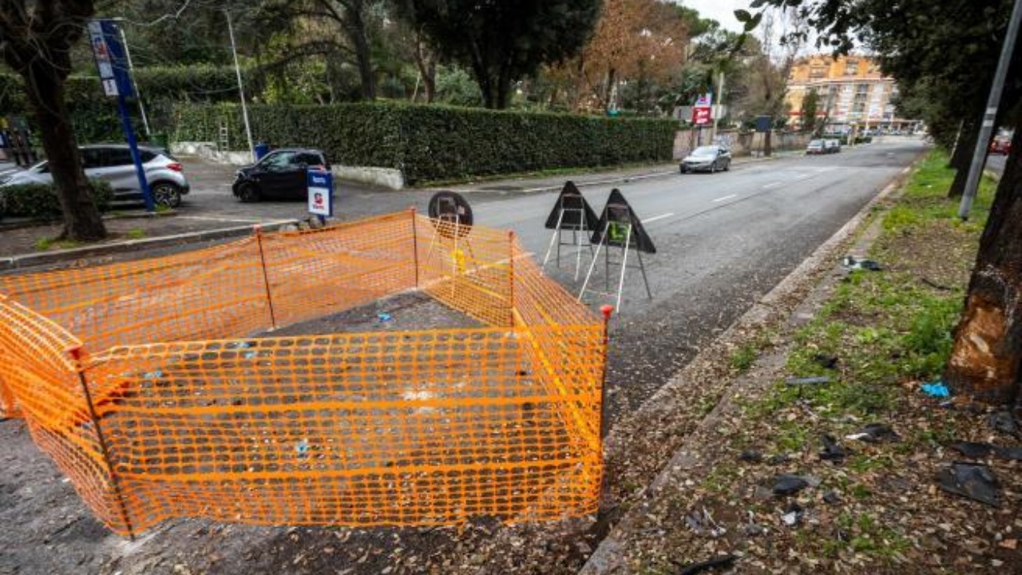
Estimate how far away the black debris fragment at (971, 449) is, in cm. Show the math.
Edge pixels: (950, 445), (992, 448)
Real span ≈ 24.6 cm
Apparent span = √((992 − 950)² + (448 − 445)²) = 42 px
Focal length ≈ 510 px
Depth = focal length × real span ÷ apparent span = 510 × 24.6 ÷ 42 = 298.7 cm
